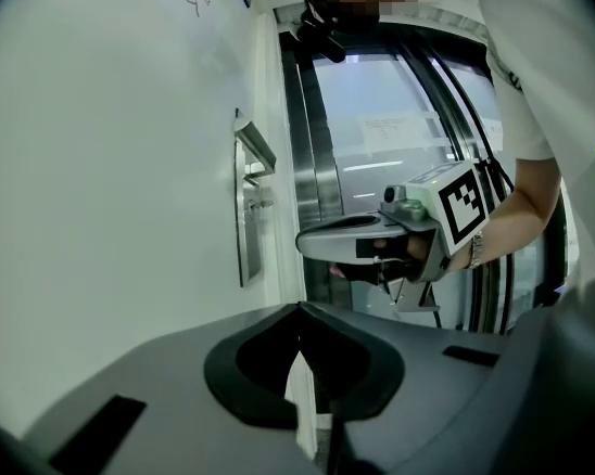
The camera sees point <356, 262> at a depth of 0.15 meters.
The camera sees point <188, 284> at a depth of 0.15 meters.
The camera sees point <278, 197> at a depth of 0.37 meters.
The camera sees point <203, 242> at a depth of 0.18 meters.
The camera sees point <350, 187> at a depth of 0.64 meters.
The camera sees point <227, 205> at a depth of 0.23 meters.
